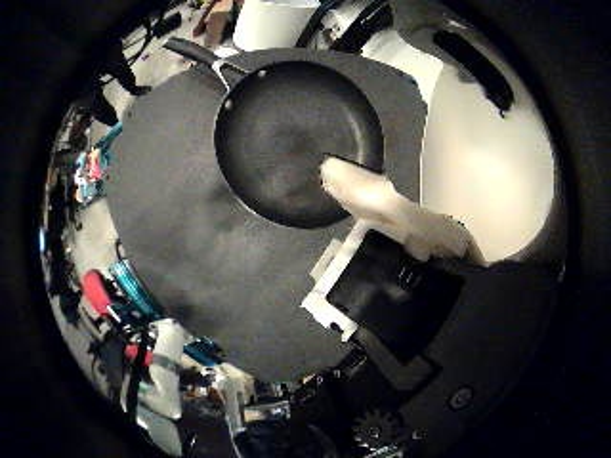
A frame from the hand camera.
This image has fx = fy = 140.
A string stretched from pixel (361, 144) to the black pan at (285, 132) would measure 146 millimeters.
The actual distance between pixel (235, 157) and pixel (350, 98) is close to 232 millimeters.
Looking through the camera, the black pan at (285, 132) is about 220 millimeters away.
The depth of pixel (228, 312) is 272 millimeters.
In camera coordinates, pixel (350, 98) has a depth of 210 millimeters.
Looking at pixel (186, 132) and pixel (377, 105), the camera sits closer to pixel (186, 132).
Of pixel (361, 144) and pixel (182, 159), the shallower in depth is pixel (182, 159).
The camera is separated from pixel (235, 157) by 190 millimeters.
